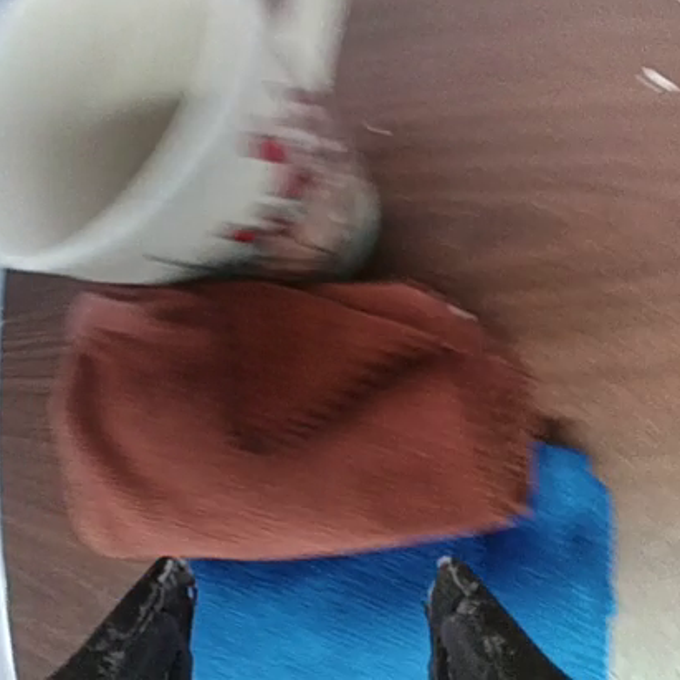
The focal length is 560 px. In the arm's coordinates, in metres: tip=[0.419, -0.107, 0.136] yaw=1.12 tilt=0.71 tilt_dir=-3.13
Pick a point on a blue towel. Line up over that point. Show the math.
Blue towel: pixel (341, 617)
Going straight down, the gripper lands at: (368, 538)
Error right in the picture ≈ -0.017 m
Error up in the picture ≈ -0.037 m
Picture right, in the arm's axes = (cos(yaw), sin(yaw)) = (cos(1.12), sin(1.12)) = (0.436, 0.900)
Picture up, in the arm's axes = (-sin(yaw), cos(yaw)) = (-0.900, 0.436)
Move = error right × picture right + error up × picture up = -0.017 × (0.436, 0.900) + (-0.037) × (-0.900, 0.436) = (0.026, -0.031) m
Target = tip + move = (0.419, -0.107) + (0.026, -0.031) = (0.445, -0.138) m
Distance to move = √(0.026² + (-0.031)²) = 0.040 m
Lined up before moving (within 0.02 m)? 0.040 ≥ 0.02, so no
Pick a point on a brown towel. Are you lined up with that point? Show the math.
Brown towel: pixel (242, 419)
Going straight down, the gripper lands at: (368, 538)
Error right in the picture ≈ -0.037 m
Error up in the picture ≈ 0.031 m
Picture right, in the arm's axes = (cos(yaw), sin(yaw)) = (cos(1.12), sin(1.12)) = (0.436, 0.900)
Picture up, in the arm's axes = (-sin(yaw), cos(yaw)) = (-0.900, 0.436)
Move = error right × picture right + error up × picture up = -0.037 × (0.436, 0.900) + 0.031 × (-0.900, 0.436) = (-0.044, -0.020) m
Target = tip + move = (0.419, -0.107) + (-0.044, -0.020) = (0.375, -0.127) m
Distance to move = √((-0.044)² + (-0.020)²) = 0.048 m
Lined up (within 0.02 m)? 0.048 ≥ 0.02, so no
